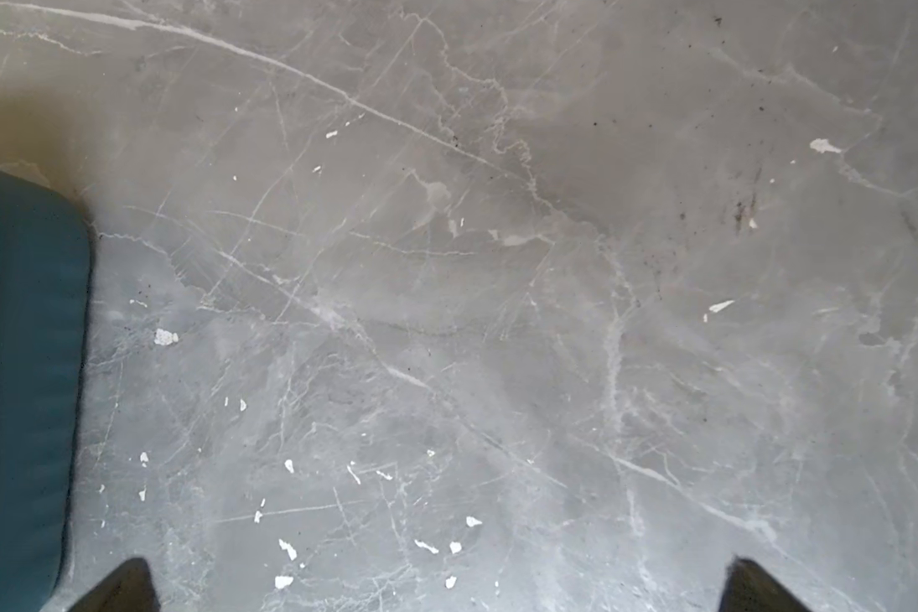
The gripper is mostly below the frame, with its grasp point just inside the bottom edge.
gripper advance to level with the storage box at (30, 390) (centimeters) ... 15.8
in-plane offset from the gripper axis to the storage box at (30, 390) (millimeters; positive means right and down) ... (-195, 84)
